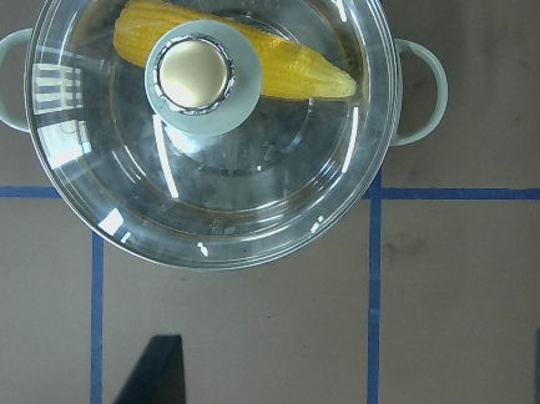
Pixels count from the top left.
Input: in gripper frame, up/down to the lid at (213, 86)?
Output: Around 6.8 centimetres up, I think.
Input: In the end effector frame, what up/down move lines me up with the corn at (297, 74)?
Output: Nudge it 7.4 centimetres up.
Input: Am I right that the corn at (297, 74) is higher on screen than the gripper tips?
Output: Yes.
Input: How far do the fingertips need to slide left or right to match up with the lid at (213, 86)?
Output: 6.6 centimetres to the left or so.
